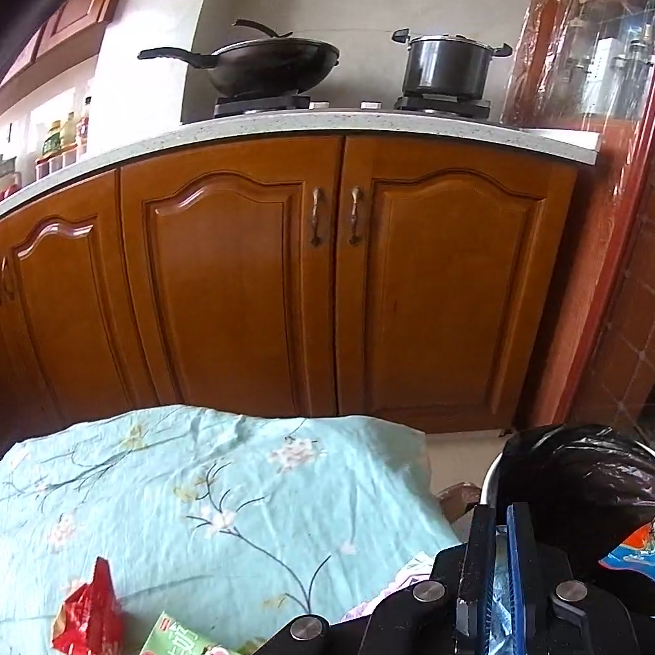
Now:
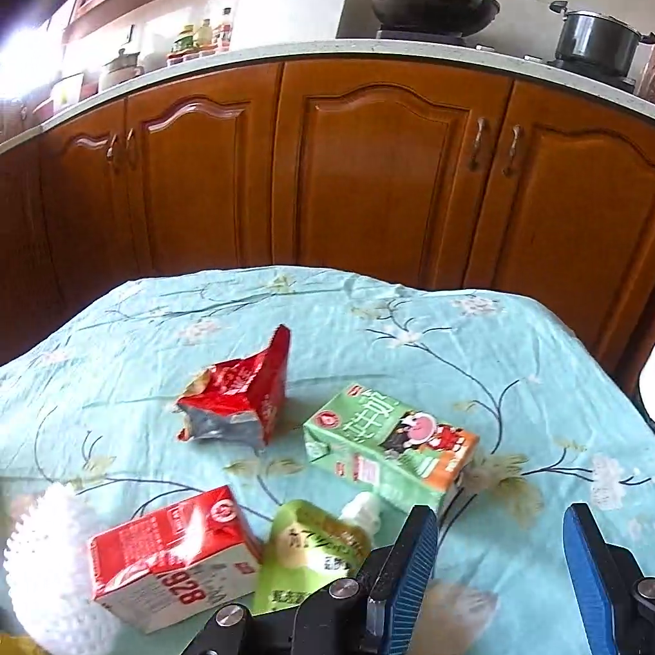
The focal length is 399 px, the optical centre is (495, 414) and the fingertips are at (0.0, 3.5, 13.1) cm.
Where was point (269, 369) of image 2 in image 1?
[97, 612]
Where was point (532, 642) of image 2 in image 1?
out of view
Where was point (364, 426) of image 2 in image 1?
out of view
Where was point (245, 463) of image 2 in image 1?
out of view
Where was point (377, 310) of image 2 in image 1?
[195, 486]
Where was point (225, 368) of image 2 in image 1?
[73, 603]
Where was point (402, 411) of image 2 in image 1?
[201, 646]
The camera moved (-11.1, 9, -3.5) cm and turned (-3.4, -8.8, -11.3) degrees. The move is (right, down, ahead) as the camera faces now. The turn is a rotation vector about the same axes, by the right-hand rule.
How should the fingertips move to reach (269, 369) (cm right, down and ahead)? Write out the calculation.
Same point in image 1: (97, 612)
Lens distortion: too large to triangulate
Estimated depth ≈ 20.2 cm
Right of the camera ≈ -13.0 cm
Down from the camera ≈ -2.6 cm
Offset = (right, down, depth) − fingertips = (-13.0, -2.6, 20.2) − (0.0, 3.5, 13.1) = (-13.0, -6.1, 7.1) cm
Would the fingertips close on that exact spot? no
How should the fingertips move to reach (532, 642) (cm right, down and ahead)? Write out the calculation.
Same point in image 1: out of view, so can't triangulate
Estimated depth ≈ 16.8 cm
Right of the camera ≈ 1.8 cm
Down from the camera ≈ 10.9 cm
Offset = (right, down, depth) − fingertips = (1.8, 10.9, 16.8) − (0.0, 3.5, 13.1) = (1.8, 7.4, 3.7) cm
Would the fingertips close on that exact spot? no
